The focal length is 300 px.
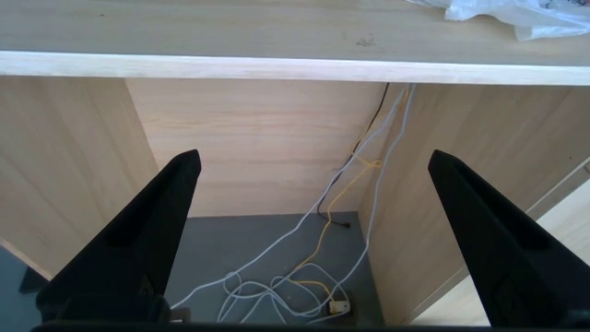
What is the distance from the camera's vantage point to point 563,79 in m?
0.299

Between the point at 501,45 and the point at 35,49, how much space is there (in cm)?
41.7

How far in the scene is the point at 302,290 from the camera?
114.4 centimetres

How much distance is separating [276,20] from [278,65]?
0.059m

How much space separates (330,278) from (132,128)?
0.859 meters

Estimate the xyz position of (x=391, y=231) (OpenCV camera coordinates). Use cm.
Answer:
(32.1, 20.3, 104.6)

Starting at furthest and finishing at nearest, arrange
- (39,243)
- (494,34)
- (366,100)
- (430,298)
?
(366,100), (430,298), (39,243), (494,34)

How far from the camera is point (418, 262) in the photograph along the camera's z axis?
88.1 centimetres

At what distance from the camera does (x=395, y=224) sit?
1.014m

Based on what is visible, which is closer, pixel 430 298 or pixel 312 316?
pixel 430 298

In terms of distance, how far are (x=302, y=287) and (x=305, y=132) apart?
583 millimetres

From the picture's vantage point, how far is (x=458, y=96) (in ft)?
2.293

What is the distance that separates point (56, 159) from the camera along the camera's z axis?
54.7 cm

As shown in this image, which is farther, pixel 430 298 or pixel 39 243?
pixel 430 298

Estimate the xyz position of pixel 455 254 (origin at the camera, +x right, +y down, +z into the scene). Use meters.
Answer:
(0.371, 0.192, 0.716)

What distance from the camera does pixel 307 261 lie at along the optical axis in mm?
1211

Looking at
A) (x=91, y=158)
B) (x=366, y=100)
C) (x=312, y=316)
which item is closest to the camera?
(x=91, y=158)

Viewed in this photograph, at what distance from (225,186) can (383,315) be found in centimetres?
75.3

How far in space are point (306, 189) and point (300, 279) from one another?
347 mm

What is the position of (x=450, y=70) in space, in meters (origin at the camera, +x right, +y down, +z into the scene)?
(0.141, -0.094, 0.282)

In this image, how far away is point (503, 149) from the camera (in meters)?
0.579

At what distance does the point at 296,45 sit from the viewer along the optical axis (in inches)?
10.43

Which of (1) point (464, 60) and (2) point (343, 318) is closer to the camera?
(1) point (464, 60)
